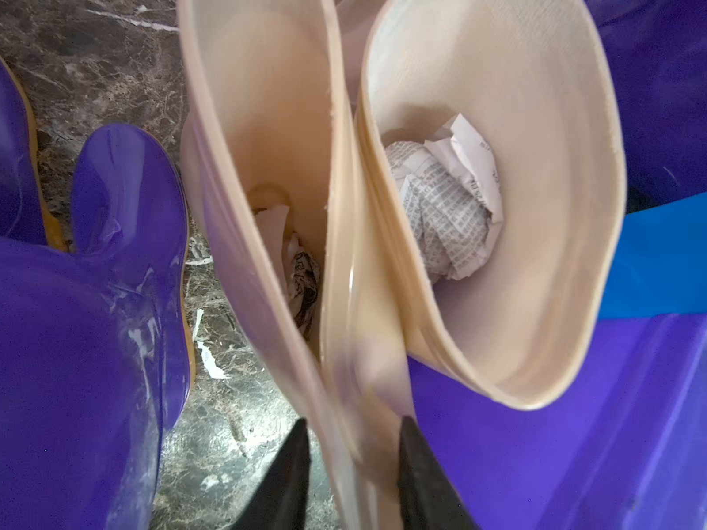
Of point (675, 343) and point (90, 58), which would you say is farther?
point (90, 58)

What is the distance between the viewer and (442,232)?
151 millimetres

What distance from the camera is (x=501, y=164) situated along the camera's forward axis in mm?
146

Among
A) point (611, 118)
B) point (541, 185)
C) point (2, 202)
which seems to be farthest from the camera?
point (2, 202)

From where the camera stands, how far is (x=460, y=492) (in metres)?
0.13

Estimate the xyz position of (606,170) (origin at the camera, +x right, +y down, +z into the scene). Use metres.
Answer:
(0.086, -0.030, 0.100)

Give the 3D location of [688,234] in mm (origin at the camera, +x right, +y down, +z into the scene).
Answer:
(216, -19, 191)

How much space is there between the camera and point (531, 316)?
0.11m

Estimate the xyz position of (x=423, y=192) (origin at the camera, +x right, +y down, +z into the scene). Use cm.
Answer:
(3.5, -3.4, 15.0)

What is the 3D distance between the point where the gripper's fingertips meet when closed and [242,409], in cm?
25.2

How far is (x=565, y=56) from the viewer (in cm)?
11.0

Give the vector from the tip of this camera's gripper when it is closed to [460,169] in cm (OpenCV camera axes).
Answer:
(5.1, -9.3, 4.6)

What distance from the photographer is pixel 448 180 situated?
149 millimetres

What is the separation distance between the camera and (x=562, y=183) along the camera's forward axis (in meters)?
0.12

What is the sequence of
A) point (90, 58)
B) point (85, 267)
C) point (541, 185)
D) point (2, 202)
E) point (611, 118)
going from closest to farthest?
point (611, 118) < point (541, 185) < point (85, 267) < point (2, 202) < point (90, 58)

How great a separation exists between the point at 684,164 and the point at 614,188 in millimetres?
198

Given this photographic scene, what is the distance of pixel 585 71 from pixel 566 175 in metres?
0.03

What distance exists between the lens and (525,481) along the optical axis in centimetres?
11.9

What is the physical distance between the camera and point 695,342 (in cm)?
11.2

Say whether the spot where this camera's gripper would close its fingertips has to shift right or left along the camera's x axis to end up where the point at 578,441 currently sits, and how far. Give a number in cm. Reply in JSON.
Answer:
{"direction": "right", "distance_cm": 8.8}

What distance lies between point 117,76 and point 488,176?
34.9 cm

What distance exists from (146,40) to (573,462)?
17.35 inches

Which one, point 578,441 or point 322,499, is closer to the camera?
point 578,441

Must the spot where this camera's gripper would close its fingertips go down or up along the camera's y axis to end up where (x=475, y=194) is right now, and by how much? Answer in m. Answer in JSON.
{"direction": "up", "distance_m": 0.082}

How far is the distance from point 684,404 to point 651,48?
24.7 cm

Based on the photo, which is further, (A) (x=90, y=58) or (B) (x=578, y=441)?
(A) (x=90, y=58)

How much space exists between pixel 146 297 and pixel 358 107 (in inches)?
8.10
